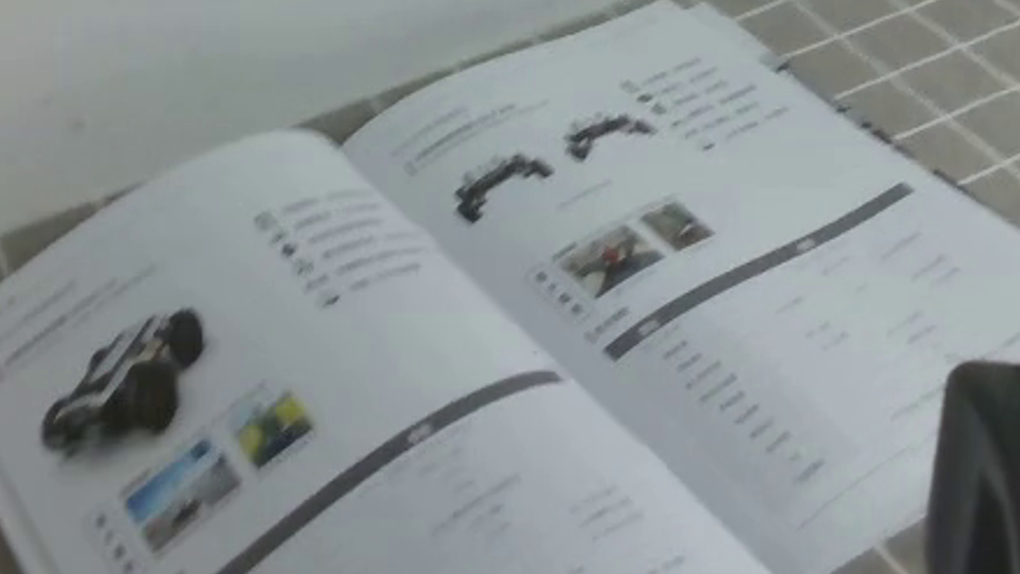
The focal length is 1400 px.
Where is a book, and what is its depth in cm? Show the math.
Pixel: (570, 359)
Opposite edges: (11, 543), (998, 218)
Span in the image = sqrt((998 - 11)^2 + (543 - 218)^2) = 1039 px
Physical span: about 43.4 cm
Distance from the camera = focal length * physical span / span in the image = 1400 * 43.4 / 1039 = 58.5 cm
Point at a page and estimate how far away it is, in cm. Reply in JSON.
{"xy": [744, 270], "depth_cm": 60.9}
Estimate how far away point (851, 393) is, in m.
0.555
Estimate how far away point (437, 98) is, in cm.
70.1
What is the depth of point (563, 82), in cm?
71.1
